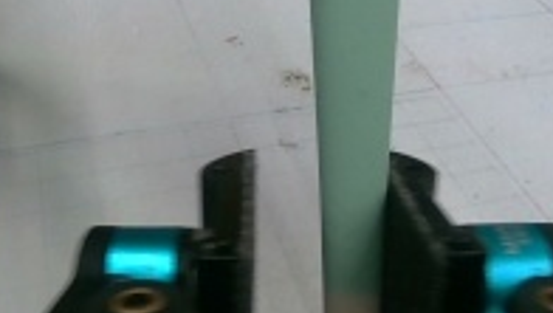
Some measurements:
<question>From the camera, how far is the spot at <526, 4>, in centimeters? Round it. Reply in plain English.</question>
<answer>The spot at <526, 4> is at a depth of 44cm.</answer>
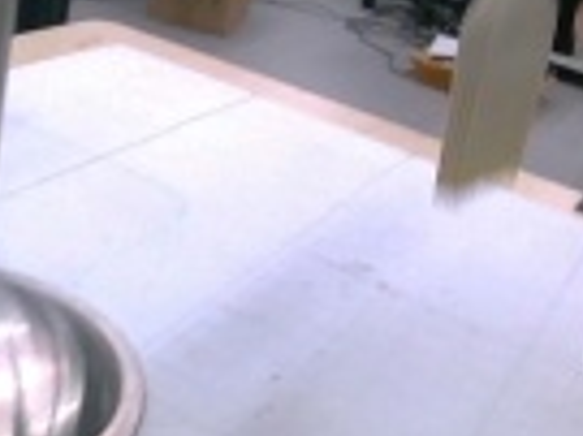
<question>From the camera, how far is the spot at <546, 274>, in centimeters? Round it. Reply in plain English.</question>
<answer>The spot at <546, 274> is at a depth of 53cm.</answer>
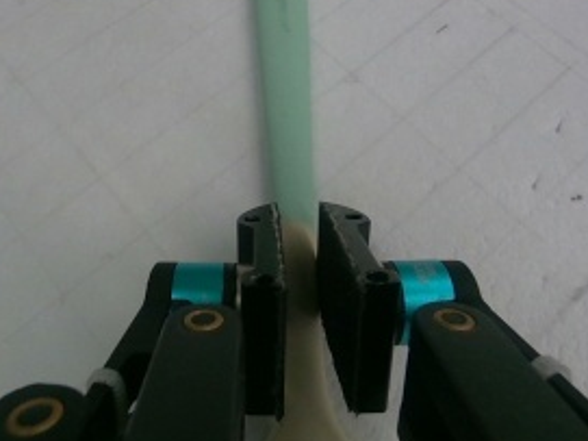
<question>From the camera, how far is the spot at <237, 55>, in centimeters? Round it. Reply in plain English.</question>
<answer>The spot at <237, 55> is at a depth of 13cm.</answer>
